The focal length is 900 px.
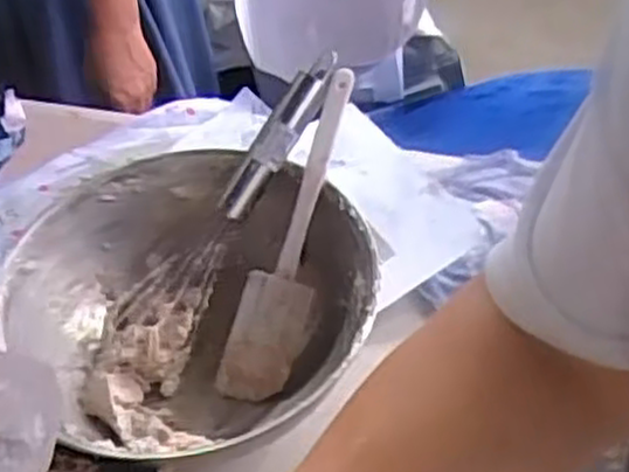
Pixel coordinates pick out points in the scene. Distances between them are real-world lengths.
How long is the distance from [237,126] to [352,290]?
25.9cm

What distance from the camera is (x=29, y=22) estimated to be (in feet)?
3.41

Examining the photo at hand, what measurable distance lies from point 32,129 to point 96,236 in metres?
0.22

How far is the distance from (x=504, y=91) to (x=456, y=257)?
1.426 ft

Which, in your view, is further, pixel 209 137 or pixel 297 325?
pixel 209 137

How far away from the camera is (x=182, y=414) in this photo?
59.4 centimetres

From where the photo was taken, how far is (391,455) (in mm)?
334

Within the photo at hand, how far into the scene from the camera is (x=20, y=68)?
1.08 m

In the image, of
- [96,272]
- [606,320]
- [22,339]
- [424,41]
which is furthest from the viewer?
[424,41]

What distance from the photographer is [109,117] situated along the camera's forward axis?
799mm

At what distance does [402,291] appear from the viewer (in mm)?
625

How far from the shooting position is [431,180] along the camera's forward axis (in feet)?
2.27

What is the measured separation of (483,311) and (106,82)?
25.30 inches

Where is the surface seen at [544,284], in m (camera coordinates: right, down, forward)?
(0.086, 0.018, 0.335)

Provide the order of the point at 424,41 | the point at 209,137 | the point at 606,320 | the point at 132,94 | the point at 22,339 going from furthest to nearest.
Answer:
1. the point at 424,41
2. the point at 132,94
3. the point at 209,137
4. the point at 22,339
5. the point at 606,320

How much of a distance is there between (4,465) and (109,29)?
670mm

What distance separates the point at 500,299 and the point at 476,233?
306mm

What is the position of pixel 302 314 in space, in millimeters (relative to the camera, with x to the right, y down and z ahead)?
(-8, 52, 592)

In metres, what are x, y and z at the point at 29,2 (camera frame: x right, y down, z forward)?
(-0.323, -0.265, 1.018)

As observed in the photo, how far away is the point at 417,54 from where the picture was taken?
1.34 m

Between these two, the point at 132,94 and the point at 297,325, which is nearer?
the point at 297,325

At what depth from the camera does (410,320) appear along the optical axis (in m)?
0.63

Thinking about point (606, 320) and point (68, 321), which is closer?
point (606, 320)
